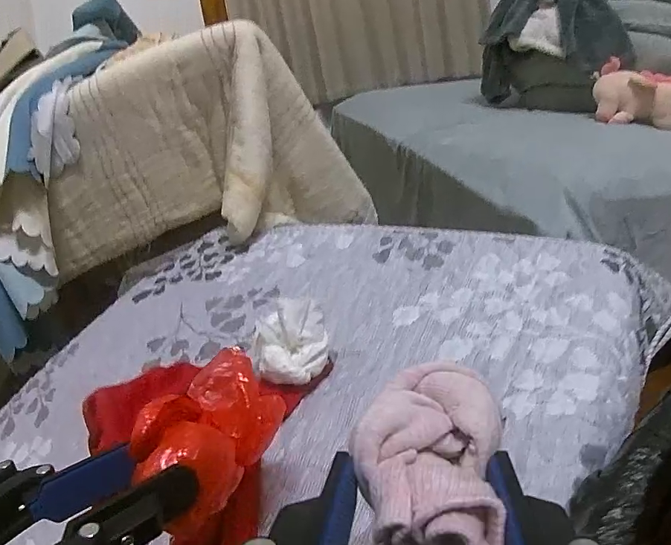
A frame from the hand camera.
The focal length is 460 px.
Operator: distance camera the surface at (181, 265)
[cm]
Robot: 60.0 centimeters
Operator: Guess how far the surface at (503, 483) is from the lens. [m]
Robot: 0.092 meters
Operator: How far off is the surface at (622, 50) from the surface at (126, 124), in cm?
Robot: 126.9 centimeters
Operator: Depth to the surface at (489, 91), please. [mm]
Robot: 1425 millimeters
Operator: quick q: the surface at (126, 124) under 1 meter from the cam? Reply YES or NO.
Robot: YES
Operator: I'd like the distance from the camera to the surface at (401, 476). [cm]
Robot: 10.0 centimeters
